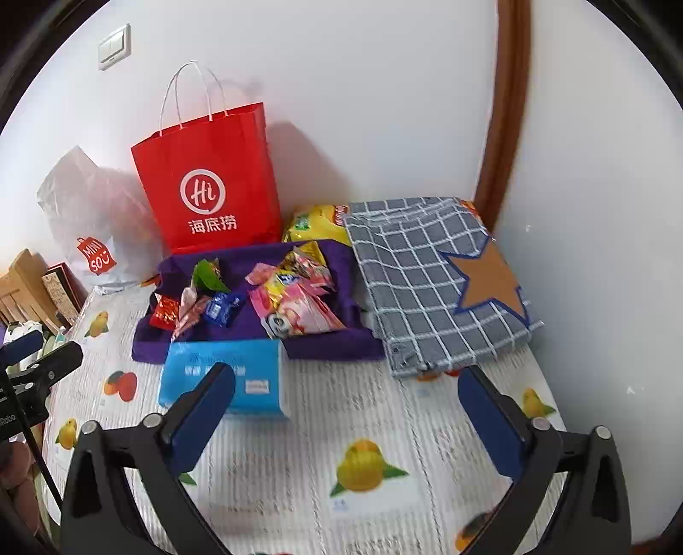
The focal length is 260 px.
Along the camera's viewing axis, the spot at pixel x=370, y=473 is 235 millimeters out.
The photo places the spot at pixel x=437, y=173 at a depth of 522 millimeters.
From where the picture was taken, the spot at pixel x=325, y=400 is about 300 millimeters away.
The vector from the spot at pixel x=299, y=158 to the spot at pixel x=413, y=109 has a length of 249 millimeters.
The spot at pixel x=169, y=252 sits 455 millimeters from the camera.
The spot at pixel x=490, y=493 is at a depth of 202 millimeters.
